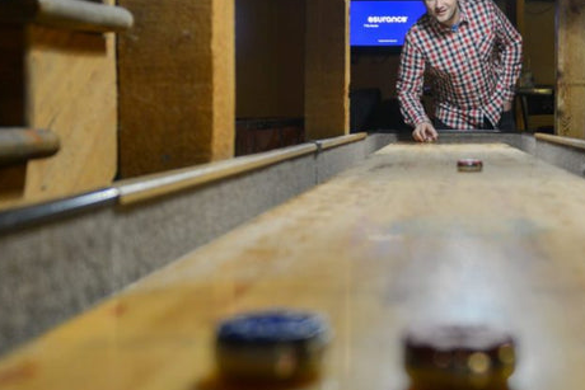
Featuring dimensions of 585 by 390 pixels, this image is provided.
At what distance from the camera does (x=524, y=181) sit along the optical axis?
2.86 m

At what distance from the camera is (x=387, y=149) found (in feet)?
17.6

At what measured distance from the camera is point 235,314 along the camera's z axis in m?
1.14

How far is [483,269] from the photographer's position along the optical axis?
1.36 meters

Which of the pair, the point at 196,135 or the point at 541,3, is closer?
the point at 196,135

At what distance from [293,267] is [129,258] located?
26cm

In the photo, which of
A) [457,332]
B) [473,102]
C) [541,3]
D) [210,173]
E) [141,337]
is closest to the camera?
[457,332]

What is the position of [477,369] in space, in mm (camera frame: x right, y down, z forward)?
(169, 160, 759)

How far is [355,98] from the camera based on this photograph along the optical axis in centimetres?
1391

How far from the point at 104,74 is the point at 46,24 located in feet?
1.59

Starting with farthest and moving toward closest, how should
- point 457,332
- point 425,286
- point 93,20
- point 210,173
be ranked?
point 93,20
point 210,173
point 425,286
point 457,332

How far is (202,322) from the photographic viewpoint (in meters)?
1.11

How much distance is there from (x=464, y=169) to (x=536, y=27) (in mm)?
13134

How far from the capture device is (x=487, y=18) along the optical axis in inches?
256

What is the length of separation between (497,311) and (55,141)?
1268 millimetres

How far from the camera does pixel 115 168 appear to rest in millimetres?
2662

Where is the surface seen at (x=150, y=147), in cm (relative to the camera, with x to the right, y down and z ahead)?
(-42, -15, 270)

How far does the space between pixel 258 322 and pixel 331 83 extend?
5.07 metres

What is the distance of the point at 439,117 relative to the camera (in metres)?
7.32

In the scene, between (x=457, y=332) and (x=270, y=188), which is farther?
(x=270, y=188)

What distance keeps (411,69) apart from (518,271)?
5317 millimetres

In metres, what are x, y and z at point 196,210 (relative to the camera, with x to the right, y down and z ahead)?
(-0.19, 0.03, 1.78)

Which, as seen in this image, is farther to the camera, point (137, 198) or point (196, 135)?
point (196, 135)
